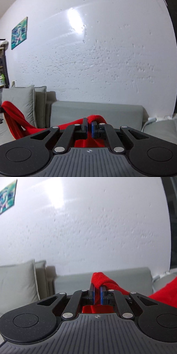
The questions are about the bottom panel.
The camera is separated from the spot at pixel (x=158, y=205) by 28.4 inches.
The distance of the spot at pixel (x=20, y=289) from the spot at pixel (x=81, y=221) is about 31.7 inches.
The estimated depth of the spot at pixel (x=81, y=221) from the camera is 33.6 inches.
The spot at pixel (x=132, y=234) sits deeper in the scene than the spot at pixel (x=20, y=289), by 5.2 inches.
